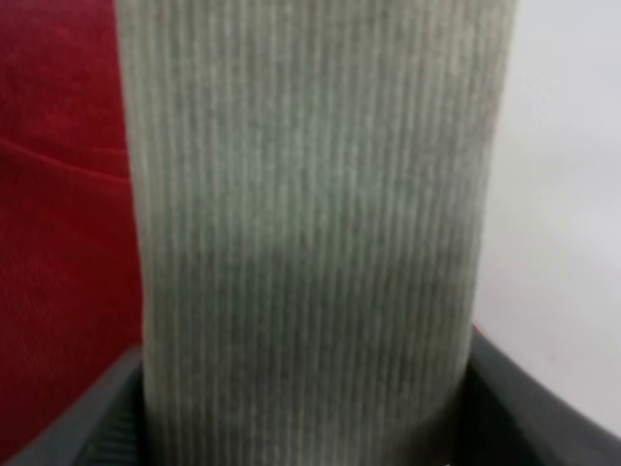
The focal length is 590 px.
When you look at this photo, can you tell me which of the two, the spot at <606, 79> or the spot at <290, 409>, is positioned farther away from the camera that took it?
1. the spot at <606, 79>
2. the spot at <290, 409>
1
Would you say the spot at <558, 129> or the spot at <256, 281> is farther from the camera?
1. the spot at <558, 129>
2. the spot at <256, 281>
1
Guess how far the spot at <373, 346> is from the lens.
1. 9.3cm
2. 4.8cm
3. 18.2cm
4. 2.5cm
1
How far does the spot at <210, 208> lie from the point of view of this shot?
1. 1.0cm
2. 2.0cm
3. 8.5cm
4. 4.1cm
3
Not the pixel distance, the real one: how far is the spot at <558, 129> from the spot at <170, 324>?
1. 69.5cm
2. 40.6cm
2
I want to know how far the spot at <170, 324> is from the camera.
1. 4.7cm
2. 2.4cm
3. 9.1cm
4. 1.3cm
3
